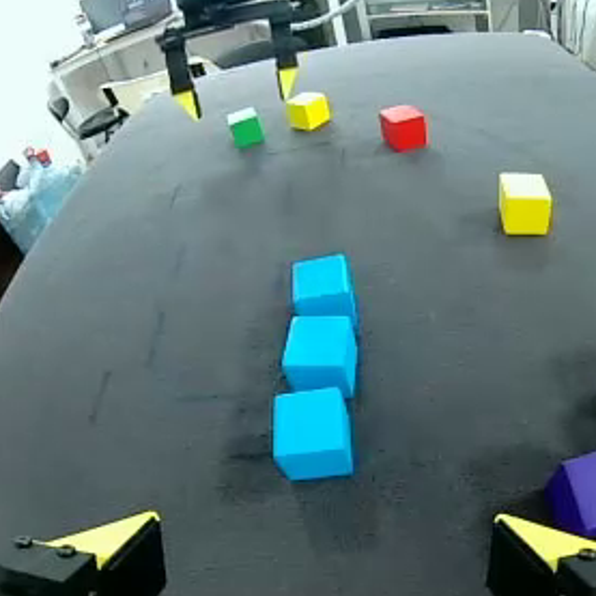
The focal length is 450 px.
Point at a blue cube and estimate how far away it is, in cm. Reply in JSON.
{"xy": [310, 420], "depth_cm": 19.1}
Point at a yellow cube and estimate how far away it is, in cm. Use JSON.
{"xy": [526, 201], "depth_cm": 25.2}
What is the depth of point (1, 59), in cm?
164.6
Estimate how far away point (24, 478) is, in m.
0.237
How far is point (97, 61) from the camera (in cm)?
227.6
